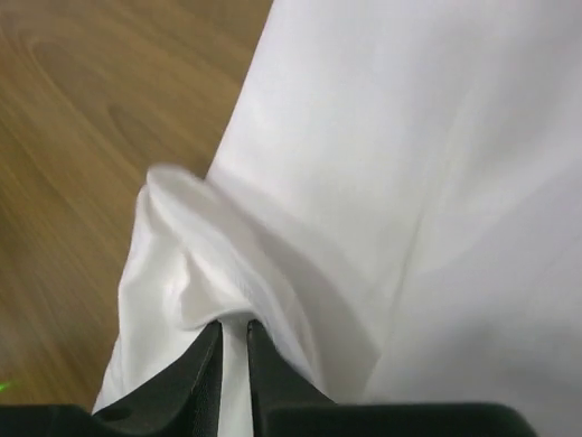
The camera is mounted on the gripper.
Query: Does the white cloth at <399, 206> lie closer than 17 cm to the tips of the claw?
Result: yep
